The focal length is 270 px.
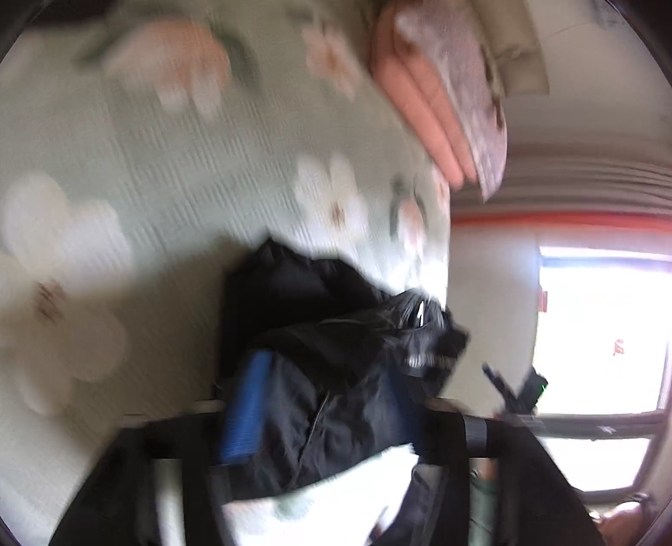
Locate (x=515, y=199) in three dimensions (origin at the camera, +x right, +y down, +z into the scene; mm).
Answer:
(1006, -420, 1198)

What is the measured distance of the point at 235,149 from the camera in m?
0.27

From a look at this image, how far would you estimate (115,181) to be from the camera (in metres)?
0.17

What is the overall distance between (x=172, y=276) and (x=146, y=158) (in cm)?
12.1

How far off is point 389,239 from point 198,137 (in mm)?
430

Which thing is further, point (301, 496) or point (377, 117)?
point (377, 117)

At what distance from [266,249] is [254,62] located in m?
0.28

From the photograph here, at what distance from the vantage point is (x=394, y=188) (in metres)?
0.59

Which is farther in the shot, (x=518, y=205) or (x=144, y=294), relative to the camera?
(x=518, y=205)

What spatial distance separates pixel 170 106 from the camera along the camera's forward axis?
0.20m

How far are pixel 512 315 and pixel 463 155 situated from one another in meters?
0.94

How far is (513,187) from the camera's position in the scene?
3.943 ft

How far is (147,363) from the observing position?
192 mm

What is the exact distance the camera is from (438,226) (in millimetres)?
857

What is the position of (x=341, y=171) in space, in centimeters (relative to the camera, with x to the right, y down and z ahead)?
(1.1, -17.2, 42.7)

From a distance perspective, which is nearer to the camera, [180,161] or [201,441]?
[201,441]

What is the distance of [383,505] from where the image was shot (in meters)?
0.62

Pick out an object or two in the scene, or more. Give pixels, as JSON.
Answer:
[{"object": "window", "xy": [600, 327]}, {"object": "black jacket", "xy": [334, 336]}]
